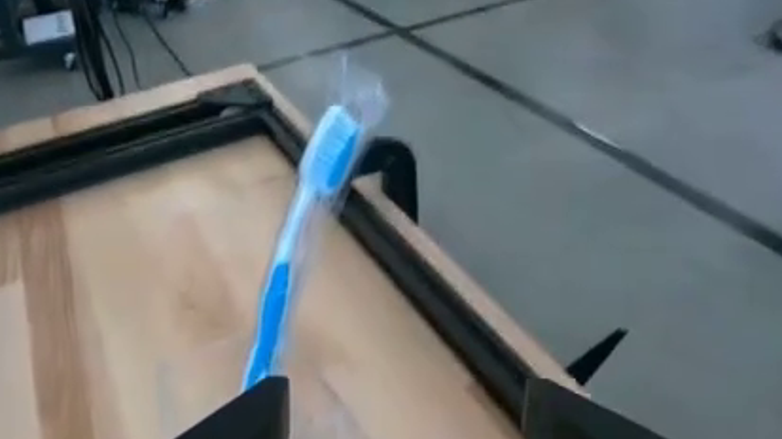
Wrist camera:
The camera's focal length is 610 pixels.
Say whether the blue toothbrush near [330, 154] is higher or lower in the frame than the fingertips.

higher

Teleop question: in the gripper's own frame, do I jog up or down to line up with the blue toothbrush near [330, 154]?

up

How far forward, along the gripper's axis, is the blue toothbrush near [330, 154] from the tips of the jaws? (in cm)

13.8 cm

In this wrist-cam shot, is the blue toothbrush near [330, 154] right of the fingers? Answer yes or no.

no

